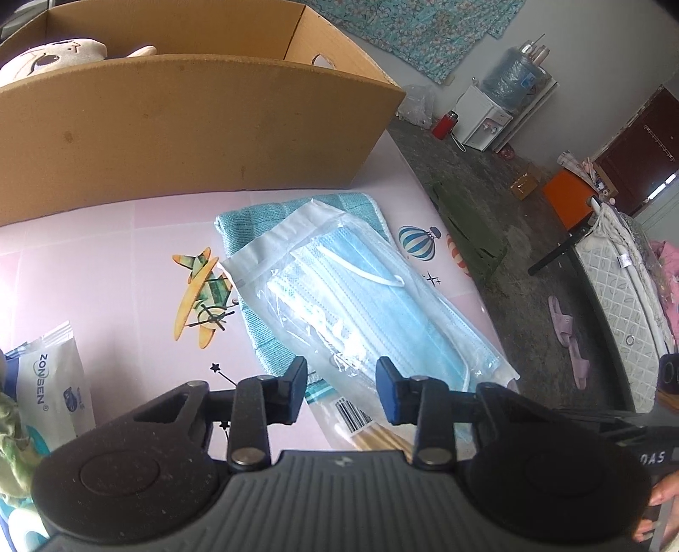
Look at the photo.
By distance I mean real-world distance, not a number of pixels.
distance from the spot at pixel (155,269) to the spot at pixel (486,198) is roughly 1.71 m
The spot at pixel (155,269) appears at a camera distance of 0.19 m.
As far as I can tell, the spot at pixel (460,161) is 1.66 m from the camera.
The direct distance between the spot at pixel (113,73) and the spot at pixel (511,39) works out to 2.17 m.
